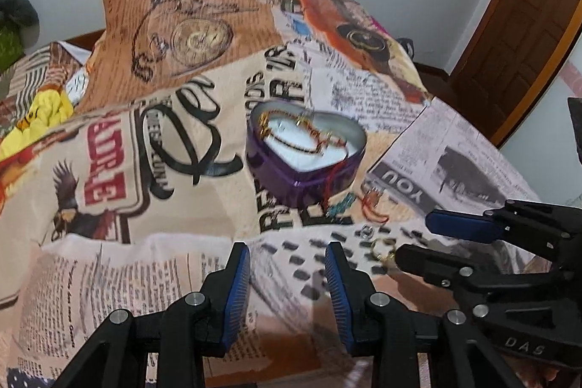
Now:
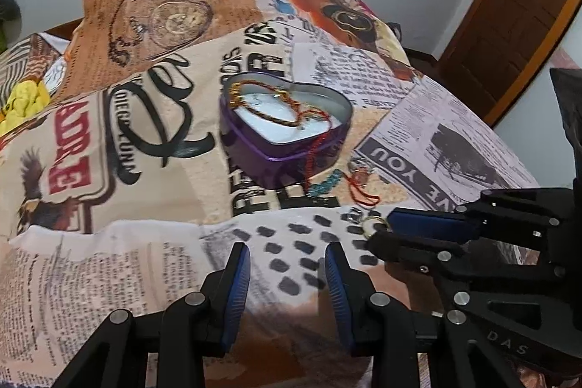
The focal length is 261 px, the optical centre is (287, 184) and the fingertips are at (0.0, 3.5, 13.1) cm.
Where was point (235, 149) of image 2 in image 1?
[262, 171]
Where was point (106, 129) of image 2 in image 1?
[139, 147]
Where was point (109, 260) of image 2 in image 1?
[149, 268]
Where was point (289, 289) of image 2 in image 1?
[310, 295]
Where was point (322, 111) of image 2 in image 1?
[339, 139]
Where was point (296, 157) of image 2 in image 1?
[317, 181]
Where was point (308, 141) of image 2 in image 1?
[328, 168]
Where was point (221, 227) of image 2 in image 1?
[251, 242]
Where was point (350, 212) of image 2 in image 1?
[363, 229]
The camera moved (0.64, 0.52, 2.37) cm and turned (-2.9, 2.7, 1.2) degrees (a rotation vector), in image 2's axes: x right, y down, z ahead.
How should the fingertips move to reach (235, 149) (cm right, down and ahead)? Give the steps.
Same point in image 1: (262, 171)
Lens distortion: too large to triangulate
Depth by eye ~ 16.7 cm
Right of the camera = (x - centre x) * depth / focal length = (235 - 287) * 16.7 / 261 = -3.3 cm
Down from the camera = (y - centre y) * depth / focal length = (149 - 184) * 16.7 / 261 = -2.2 cm
From the fingertips = (right, down, depth) - fingertips = (-3.3, -2.2, 16.7) - (0.0, 3.5, 13.1) = (-3.3, -5.7, 3.6) cm
Between the fingers? no
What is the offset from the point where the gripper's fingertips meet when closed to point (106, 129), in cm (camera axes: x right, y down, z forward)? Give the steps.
Same point in image 1: (139, 147)
Lens distortion: too large to triangulate
Depth by eye ~ 17.3 cm
Right of the camera ~ -15.0 cm
Down from the camera ~ -4.5 cm
From the fingertips = (right, down, depth) - fingertips = (-15.0, -4.5, 17.3) - (0.0, 3.5, 13.1) = (-15.0, -8.0, 4.2) cm
Between the fingers? no
